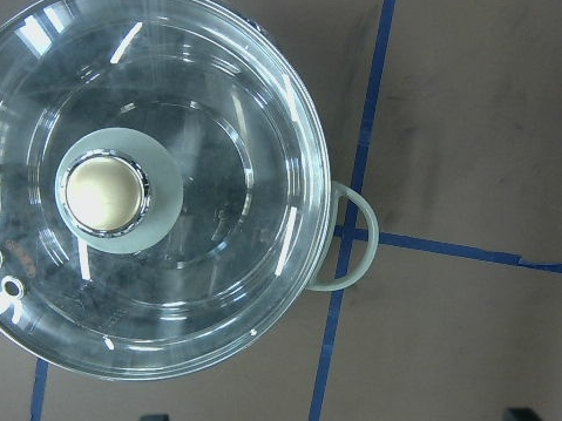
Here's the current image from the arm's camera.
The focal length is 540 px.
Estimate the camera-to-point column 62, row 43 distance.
approx. 343 millimetres
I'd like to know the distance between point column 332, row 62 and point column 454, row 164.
approx. 135 millimetres
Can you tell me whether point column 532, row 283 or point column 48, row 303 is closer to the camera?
point column 48, row 303
